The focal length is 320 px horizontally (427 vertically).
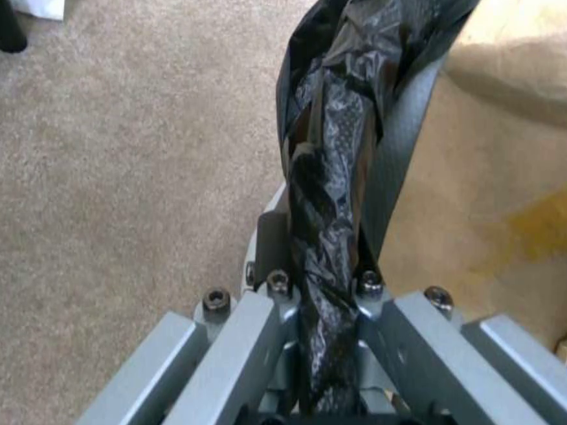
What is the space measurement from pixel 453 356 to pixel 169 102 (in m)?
0.365

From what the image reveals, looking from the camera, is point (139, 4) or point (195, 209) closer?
point (195, 209)

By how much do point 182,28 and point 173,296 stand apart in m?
0.264

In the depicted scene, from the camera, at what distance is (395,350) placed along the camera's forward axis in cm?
9.0

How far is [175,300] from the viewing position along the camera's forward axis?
1.013 ft

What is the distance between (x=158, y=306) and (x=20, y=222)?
139 millimetres

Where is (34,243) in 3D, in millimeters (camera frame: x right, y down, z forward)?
(-229, 21, 283)

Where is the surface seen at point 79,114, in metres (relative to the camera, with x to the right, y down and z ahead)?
(-0.219, -0.079, 0.331)

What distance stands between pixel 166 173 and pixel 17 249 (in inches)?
5.57

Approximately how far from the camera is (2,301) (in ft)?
0.862

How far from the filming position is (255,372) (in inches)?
3.15

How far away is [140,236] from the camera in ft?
1.033

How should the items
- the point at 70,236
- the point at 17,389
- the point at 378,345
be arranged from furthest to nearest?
the point at 70,236 → the point at 17,389 → the point at 378,345

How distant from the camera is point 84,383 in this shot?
26.5cm

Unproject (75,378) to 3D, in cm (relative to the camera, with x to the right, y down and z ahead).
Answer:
(-17.7, 10.6, 26.4)

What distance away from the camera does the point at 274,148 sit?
39.9 centimetres

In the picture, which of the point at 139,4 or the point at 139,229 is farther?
the point at 139,4

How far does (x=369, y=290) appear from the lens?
0.331ft

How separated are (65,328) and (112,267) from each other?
0.176 ft

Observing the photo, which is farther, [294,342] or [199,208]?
[199,208]

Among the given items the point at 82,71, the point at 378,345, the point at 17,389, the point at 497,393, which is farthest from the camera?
the point at 82,71

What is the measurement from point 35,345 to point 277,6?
43.7 centimetres

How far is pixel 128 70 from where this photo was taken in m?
0.366
